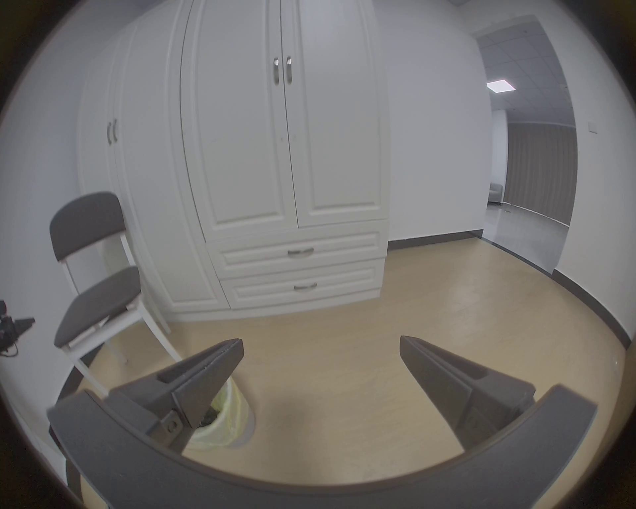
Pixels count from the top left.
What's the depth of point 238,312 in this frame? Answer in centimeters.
83.3cm

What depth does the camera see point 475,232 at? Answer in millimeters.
1555mm

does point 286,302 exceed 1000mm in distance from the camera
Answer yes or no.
No

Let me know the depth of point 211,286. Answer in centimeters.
73.7cm

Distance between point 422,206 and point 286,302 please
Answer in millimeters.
1341mm

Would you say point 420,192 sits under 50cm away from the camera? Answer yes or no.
No

